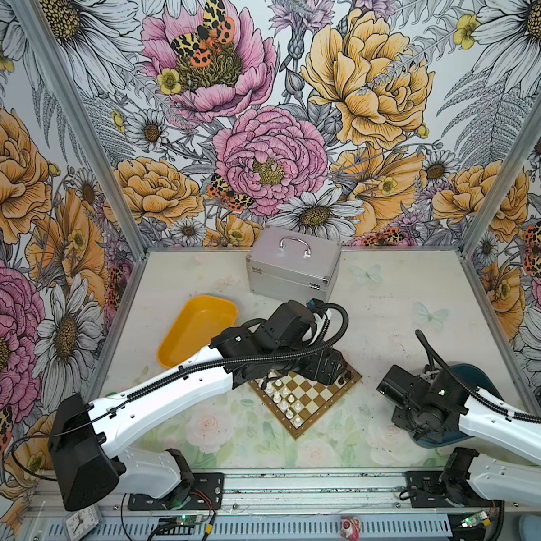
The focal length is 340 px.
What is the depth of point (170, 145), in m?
0.989
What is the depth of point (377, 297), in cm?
111.5
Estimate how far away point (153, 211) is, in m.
1.164
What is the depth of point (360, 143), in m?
0.992
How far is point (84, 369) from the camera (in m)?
0.941
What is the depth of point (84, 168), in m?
0.954
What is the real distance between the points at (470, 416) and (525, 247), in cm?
68.9
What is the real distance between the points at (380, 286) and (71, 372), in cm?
93.7
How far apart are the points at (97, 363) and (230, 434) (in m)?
0.476
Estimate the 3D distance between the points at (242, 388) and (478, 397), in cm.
57.8
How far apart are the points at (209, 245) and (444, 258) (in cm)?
87.5
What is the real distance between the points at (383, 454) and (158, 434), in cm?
54.2
